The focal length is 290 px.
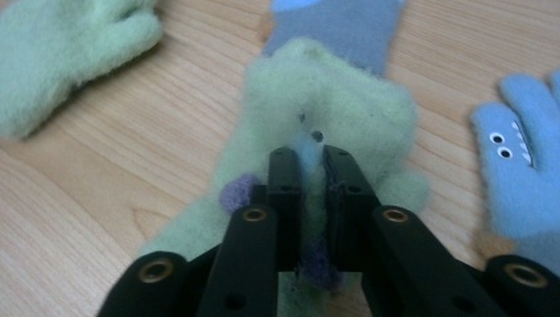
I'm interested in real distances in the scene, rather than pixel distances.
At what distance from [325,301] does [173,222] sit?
5.9cm

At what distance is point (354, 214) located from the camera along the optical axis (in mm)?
72

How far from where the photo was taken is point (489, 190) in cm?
10.9

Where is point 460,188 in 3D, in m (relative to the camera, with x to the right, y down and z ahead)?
(0.073, 0.012, 0.114)

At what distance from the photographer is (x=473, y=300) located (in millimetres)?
45

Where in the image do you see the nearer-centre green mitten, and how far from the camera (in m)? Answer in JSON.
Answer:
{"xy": [60, 46], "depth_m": 0.129}

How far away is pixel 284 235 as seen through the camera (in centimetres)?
7.1

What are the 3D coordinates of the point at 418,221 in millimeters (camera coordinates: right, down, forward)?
(33, 15, 67)

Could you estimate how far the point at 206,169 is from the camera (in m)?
0.12

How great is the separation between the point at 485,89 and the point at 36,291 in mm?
205

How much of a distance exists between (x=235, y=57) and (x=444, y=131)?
0.351 feet

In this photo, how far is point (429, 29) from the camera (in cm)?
15.6

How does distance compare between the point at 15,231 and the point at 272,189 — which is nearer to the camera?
the point at 272,189

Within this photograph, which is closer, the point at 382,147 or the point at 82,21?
the point at 382,147

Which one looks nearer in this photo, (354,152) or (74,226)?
(354,152)

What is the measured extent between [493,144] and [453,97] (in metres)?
0.03

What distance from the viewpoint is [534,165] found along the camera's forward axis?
0.11m

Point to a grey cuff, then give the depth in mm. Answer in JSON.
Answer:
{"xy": [337, 23], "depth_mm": 139}

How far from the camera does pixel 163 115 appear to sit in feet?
0.44
